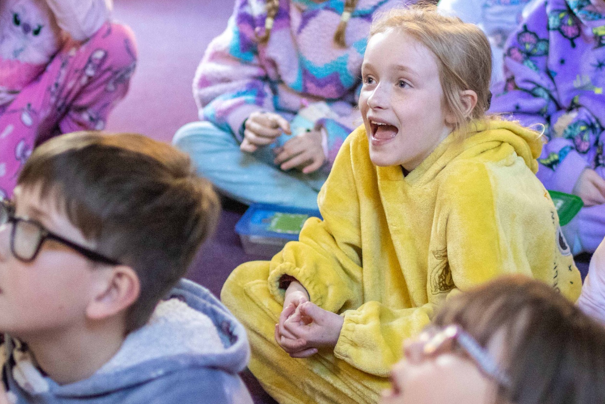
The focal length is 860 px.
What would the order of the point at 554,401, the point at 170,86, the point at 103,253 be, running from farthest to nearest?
the point at 170,86
the point at 103,253
the point at 554,401

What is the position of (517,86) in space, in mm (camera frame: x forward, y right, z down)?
(2272, 571, -307)

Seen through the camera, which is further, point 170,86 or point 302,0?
point 170,86

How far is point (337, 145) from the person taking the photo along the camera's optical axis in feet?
7.40

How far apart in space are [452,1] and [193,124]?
881 millimetres

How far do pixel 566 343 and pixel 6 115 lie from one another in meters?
1.93

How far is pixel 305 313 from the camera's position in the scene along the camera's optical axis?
147cm

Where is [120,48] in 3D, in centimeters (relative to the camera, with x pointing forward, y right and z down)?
(246, -51, -43)

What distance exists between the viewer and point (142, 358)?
38.9 inches

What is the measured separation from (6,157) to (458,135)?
4.38ft

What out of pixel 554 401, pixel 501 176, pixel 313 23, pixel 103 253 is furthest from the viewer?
pixel 313 23

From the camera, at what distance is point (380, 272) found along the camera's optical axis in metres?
1.64

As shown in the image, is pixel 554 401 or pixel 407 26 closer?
pixel 554 401

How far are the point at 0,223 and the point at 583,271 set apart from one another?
1455mm

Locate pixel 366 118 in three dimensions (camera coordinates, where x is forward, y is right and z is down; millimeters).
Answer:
(1514, 113, -147)

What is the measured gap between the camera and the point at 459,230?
139cm

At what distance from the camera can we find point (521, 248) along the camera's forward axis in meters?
1.42

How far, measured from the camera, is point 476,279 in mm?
1369

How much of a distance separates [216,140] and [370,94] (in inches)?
39.6

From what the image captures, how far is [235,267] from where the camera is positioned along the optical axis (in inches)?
83.6

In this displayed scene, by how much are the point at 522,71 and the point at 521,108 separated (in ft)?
0.34

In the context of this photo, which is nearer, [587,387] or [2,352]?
[587,387]

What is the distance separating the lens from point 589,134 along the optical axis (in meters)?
2.15
